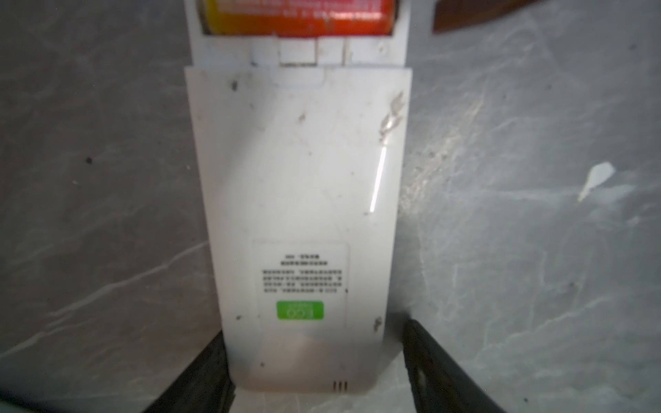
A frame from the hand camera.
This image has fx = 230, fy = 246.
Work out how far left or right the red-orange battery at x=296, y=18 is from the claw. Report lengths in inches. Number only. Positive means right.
-0.2
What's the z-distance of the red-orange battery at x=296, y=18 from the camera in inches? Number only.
2.2
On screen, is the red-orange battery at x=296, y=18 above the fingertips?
yes
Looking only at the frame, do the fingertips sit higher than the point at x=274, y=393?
yes
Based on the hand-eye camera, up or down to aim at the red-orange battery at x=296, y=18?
up
